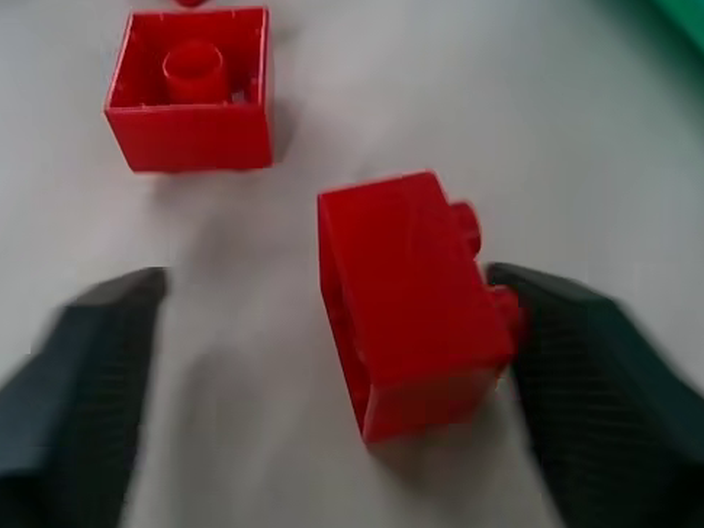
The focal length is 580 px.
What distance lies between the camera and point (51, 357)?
2.59 inches

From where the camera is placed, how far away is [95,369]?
0.215ft

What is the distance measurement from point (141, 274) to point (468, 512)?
67mm

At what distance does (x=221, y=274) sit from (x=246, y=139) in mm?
29

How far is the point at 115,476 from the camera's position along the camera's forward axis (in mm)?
74

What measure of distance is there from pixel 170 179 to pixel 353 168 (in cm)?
4.2

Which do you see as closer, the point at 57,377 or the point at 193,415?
the point at 57,377

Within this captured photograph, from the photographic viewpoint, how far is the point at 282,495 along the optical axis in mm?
98

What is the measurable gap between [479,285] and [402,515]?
0.041 m

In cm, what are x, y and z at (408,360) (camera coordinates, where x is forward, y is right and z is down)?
(7.8, 0.7, 1.3)

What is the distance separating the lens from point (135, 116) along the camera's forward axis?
0.108m

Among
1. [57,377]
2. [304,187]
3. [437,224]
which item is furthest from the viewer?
[304,187]

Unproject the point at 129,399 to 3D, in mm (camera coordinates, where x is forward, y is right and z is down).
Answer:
(80, -32, 19)

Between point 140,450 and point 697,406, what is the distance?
0.075m

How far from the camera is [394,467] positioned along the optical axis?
9.9 cm

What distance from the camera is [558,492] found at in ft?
0.278

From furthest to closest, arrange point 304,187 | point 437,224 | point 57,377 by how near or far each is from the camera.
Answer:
1. point 304,187
2. point 437,224
3. point 57,377

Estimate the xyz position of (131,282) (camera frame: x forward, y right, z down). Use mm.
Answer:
(91, -36, 3)

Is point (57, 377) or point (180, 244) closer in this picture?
point (57, 377)

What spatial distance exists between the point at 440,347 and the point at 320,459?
1.40 inches

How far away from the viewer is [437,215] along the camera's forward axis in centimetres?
9.0

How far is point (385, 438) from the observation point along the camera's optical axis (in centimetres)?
10.0
